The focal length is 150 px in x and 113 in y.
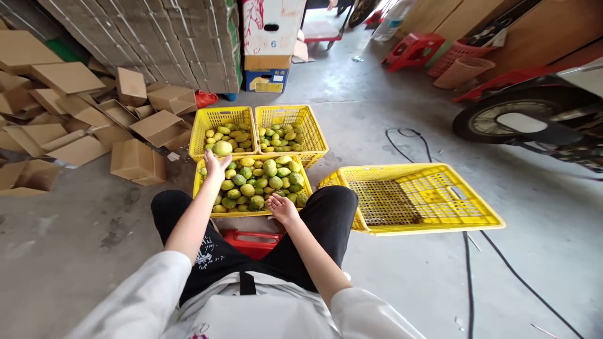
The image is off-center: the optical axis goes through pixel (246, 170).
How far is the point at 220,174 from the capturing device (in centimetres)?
40.2

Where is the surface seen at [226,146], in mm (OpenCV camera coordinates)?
(-65, -103, 481)

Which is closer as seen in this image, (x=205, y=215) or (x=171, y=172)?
(x=205, y=215)

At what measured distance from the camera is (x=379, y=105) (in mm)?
1294

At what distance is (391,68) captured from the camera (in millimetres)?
1515

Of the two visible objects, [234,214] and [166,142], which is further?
[166,142]

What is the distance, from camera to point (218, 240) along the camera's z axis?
463 mm

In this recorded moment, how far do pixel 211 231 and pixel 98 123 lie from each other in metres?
1.319

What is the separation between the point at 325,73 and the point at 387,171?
1514 mm

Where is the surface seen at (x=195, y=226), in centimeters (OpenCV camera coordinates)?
(-11.1, 16.2, 31.6)

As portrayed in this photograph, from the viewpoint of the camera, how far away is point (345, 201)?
15.06 inches

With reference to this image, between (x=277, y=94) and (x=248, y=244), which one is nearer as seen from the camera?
(x=248, y=244)

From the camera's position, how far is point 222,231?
0.794 m

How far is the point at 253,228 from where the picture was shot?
764mm

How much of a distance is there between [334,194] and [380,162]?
2.887ft

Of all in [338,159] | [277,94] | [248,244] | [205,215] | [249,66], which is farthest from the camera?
[277,94]

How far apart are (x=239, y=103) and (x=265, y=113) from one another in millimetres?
498

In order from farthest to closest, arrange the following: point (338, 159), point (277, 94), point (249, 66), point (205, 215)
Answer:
1. point (277, 94)
2. point (249, 66)
3. point (338, 159)
4. point (205, 215)

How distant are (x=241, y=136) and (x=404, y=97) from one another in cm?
167.5

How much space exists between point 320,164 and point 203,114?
862 millimetres

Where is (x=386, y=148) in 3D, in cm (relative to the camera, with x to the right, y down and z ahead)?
(97.6, -20.2, 102.2)

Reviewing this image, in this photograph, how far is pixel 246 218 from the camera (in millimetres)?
789

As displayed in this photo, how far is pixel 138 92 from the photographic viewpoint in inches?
36.69
